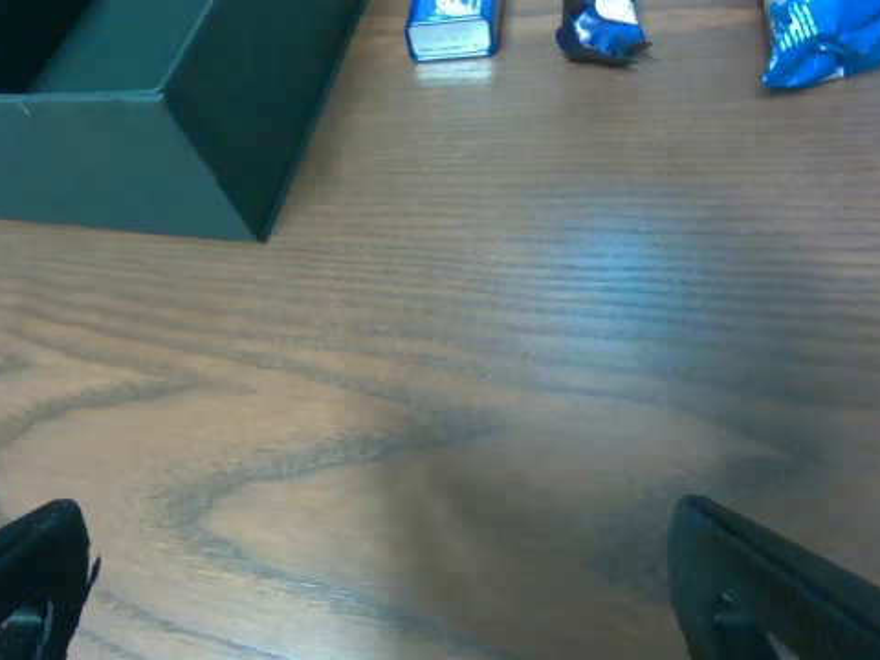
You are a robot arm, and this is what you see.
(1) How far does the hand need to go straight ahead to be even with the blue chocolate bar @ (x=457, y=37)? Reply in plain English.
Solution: The gripper's remaining advance to be level with the blue chocolate bar @ (x=457, y=37) is 8.8 in.
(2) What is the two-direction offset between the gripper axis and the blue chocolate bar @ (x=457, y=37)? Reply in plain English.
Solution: The in-plane displacement from the gripper axis to the blue chocolate bar @ (x=457, y=37) amounts to 1.5 in right and 3.1 in up.
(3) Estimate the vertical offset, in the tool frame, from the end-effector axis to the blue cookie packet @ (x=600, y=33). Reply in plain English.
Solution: In the end effector's frame, the vertical correction needed to align with the blue cookie packet @ (x=600, y=33) is 3.1 in up.
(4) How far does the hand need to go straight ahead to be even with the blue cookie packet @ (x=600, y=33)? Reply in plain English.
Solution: The gripper's remaining advance to be level with the blue cookie packet @ (x=600, y=33) is 7.5 in.
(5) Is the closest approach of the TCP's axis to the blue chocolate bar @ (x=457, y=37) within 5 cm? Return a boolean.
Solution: False
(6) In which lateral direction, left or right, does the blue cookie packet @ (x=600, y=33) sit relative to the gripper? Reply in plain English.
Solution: To line up with the blue cookie packet @ (x=600, y=33), the gripper must shift right.
